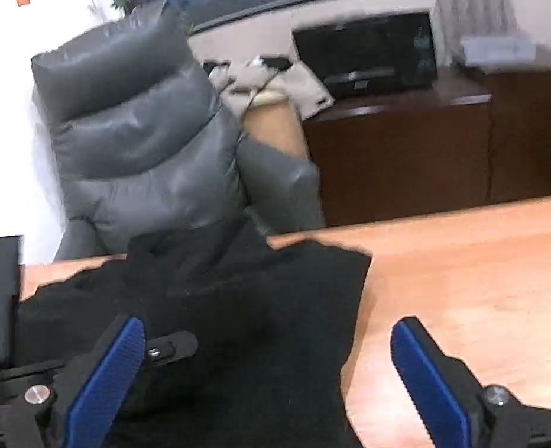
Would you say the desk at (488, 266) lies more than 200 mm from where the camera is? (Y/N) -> Y
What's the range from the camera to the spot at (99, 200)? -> 940 mm
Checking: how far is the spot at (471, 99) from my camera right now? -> 1052 mm
